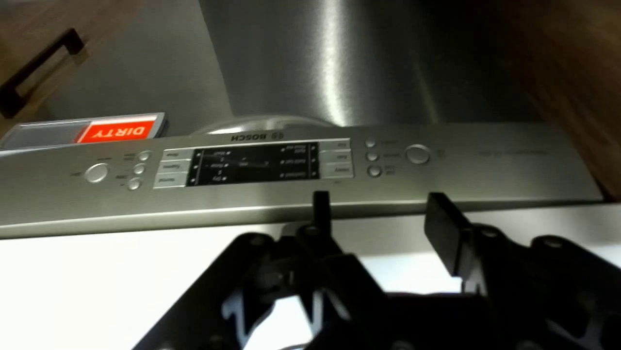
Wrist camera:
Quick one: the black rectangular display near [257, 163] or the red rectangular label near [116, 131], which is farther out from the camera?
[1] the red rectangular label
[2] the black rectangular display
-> 1
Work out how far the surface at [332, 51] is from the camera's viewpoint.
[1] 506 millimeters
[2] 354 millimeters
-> 1
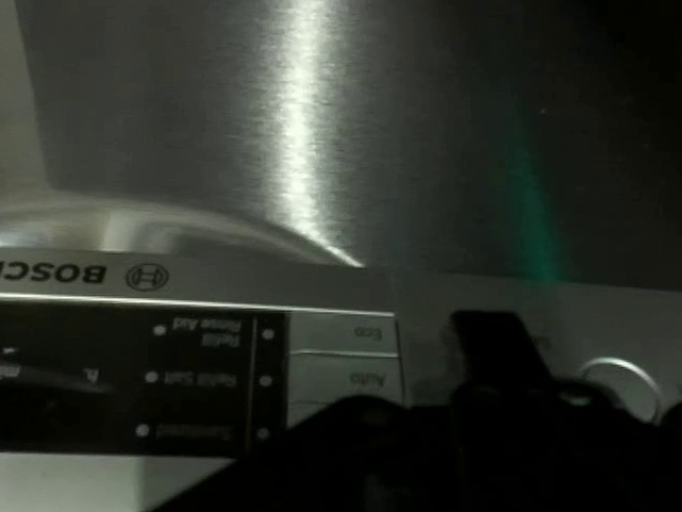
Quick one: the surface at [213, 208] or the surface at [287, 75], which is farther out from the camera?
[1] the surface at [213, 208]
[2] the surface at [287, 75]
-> 2
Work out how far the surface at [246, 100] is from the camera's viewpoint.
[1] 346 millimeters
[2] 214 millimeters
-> 1
